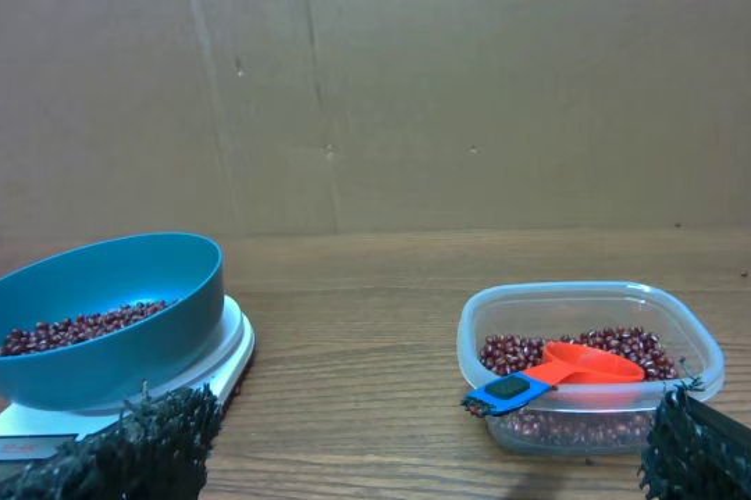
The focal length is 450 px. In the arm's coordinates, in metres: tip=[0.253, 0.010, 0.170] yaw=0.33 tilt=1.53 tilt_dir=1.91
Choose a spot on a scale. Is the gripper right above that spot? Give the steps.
Scale: pixel (31, 429)
Where the gripper would land: below the picture
Gap right in the picture ~ -0.287 m
Gap up in the picture ~ 0.146 m
Picture right, in the arm's axes = (cos(yaw), sin(yaw)) = (cos(0.33), sin(0.33)) = (0.946, 0.324)
Picture up, in the arm's axes = (-sin(yaw), cos(yaw)) = (-0.324, 0.946)
Move = gap right * picture right + gap up * picture up = -0.287 * (0.946, 0.324) + 0.146 * (-0.324, 0.946) = (-0.319, 0.045) m
Target = tip + move = (0.253, 0.010) + (-0.319, 0.045) = (-0.066, 0.055) m
Distance to move = sqrt((-0.319)**2 + 0.045**2) = 0.322 m
Lined up (within 0.02 m)? 0.322 >= 0.02, so no
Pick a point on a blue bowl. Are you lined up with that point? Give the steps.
Blue bowl: pixel (142, 268)
Where the gripper would land: below the picture
Gap right in the picture ~ -0.269 m
Gap up in the picture ~ 0.275 m
Picture right, in the arm's axes = (cos(yaw), sin(yaw)) = (cos(0.33), sin(0.33)) = (0.946, 0.324)
Picture up, in the arm's axes = (-sin(yaw), cos(yaw)) = (-0.324, 0.946)
Move = gap right * picture right + gap up * picture up = -0.269 * (0.946, 0.324) + 0.275 * (-0.324, 0.946) = (-0.344, 0.173) m
Target = tip + move = (0.253, 0.010) + (-0.344, 0.173) = (-0.091, 0.183) m
Distance to move = sqrt((-0.344)**2 + 0.173**2) = 0.385 m
Lined up (within 0.02 m)? 0.385 >= 0.02, so no
